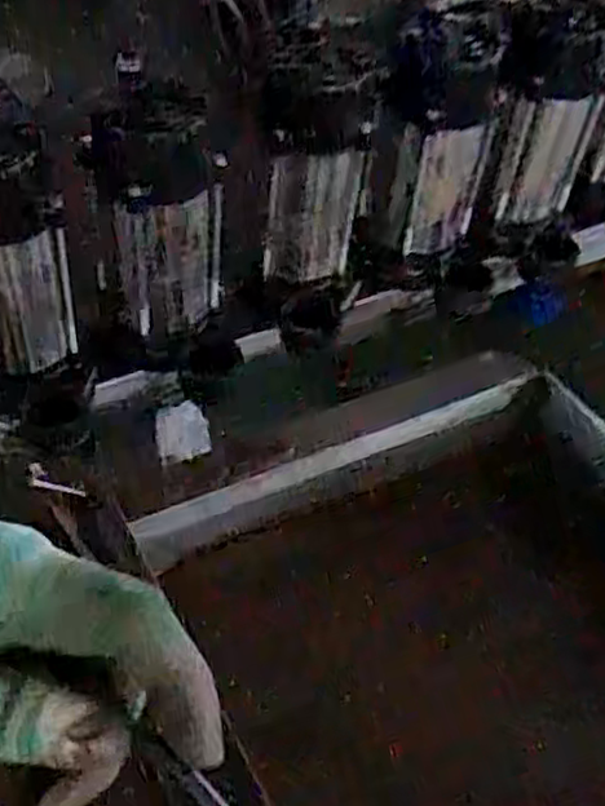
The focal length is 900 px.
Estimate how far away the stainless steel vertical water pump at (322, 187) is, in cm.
80.5
